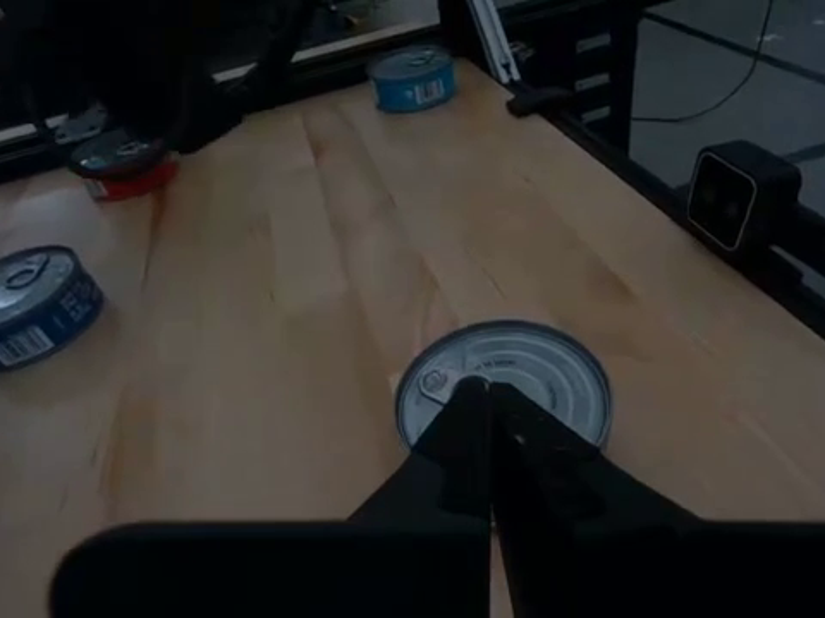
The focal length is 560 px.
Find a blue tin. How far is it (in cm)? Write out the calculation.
Location: (411, 74)
Edge pixels: (374, 89), (453, 69)
Size in the image = sqrt((453 - 374)^2 + (89 - 69)^2) = 81 px
True size ≈ 7.7 cm
Depth = focal length * true size / size in the image = 560 * 7.7 / 81 = 53.2 cm
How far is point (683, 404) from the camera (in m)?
0.24
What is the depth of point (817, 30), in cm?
261.5
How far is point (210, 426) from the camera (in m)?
0.28
